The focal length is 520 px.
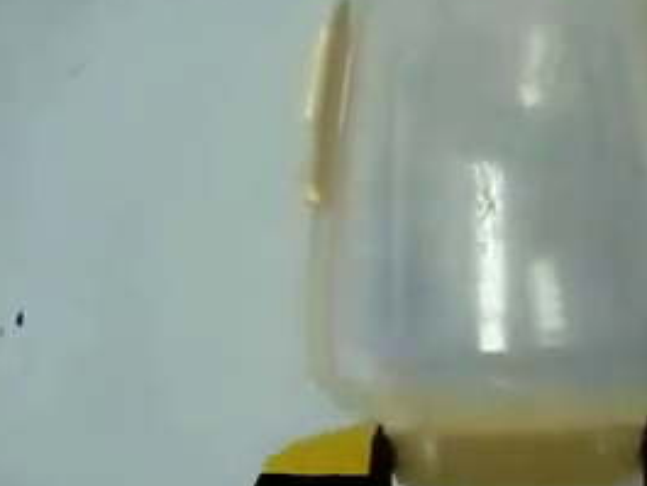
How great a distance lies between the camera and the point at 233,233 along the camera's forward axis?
0.28 metres

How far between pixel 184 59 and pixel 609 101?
11.22 inches

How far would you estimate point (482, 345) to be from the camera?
0.515 ft

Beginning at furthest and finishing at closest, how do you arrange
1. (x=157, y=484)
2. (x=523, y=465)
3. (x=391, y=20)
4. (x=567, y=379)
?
(x=157, y=484) > (x=391, y=20) > (x=567, y=379) > (x=523, y=465)

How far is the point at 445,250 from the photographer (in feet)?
0.56

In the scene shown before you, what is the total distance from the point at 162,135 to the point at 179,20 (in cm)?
10.3

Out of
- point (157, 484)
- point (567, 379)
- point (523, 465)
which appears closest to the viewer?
point (523, 465)

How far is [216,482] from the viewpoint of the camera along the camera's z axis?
0.25 m

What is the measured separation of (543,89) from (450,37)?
4.3 centimetres

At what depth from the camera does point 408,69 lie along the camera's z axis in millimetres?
193

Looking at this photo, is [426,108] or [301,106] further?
[301,106]

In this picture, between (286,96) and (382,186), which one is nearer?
(382,186)

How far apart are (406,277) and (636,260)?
0.08 meters

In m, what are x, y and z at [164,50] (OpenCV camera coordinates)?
(-0.128, -0.134, 0.359)

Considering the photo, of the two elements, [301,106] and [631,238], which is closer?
[631,238]

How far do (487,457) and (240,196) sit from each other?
205 mm

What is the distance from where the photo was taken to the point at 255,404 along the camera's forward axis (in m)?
0.25

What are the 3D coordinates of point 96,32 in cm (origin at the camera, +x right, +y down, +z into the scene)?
(-22.3, -17.4, 41.8)

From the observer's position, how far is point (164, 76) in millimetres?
348

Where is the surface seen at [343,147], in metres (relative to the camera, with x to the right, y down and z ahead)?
(0.007, -0.036, 0.197)

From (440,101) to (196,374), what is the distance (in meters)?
0.18

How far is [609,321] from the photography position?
0.15 metres

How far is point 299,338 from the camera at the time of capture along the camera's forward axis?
0.808ft
